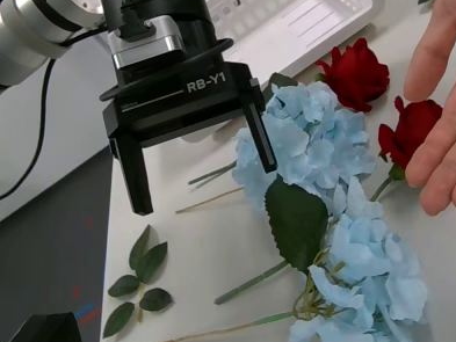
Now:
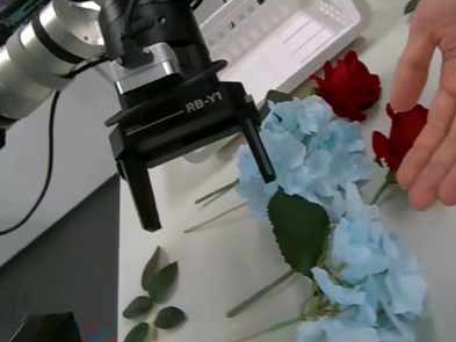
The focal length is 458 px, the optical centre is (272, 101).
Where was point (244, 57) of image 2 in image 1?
[248, 37]
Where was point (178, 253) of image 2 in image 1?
[168, 233]
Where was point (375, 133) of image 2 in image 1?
[381, 126]
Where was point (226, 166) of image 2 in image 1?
[224, 148]
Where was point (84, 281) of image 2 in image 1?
[72, 249]
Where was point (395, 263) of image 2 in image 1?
[396, 266]
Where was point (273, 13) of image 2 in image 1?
out of view
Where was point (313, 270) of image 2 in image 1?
[310, 268]
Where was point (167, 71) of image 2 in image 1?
[169, 47]
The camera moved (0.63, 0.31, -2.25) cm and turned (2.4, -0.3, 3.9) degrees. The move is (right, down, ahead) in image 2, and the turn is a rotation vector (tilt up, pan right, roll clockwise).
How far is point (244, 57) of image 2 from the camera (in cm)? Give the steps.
Match in image 1: (248, 37)
Lens distortion: small
With the camera's turn undone = (248, 37) rotated by (-2.4, 0.3, -3.9) degrees = (247, 58)
Disparity in x = 247 − 244 = 3 px, too small to triangulate
Depth by eye ≈ 91.6 cm
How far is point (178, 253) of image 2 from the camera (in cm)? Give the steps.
Match in image 1: (168, 233)
Lens distortion: small
With the camera's turn undone = (168, 233) rotated by (-2.4, 0.3, -3.9) degrees = (179, 261)
Disparity in y = 261 − 253 = 8 px, too small to triangulate
Depth by eye ≈ 62.0 cm
